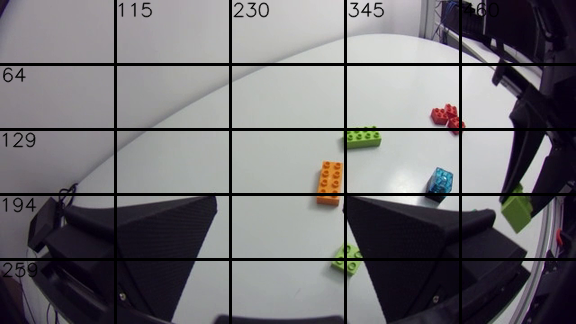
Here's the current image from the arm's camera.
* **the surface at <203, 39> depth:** 473 mm
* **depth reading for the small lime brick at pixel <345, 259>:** 199 mm
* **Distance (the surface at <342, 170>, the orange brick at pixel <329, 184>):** 30 mm
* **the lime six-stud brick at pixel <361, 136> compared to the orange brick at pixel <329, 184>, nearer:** the orange brick
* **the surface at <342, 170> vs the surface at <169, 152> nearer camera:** the surface at <342, 170>
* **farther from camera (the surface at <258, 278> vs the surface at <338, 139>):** the surface at <338, 139>
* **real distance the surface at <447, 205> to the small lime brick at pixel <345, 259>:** 188 mm
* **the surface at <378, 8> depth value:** 747 mm
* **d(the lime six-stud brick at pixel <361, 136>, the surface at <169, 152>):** 395 mm
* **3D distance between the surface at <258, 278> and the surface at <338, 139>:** 262 mm
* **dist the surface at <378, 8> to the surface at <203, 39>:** 839 mm
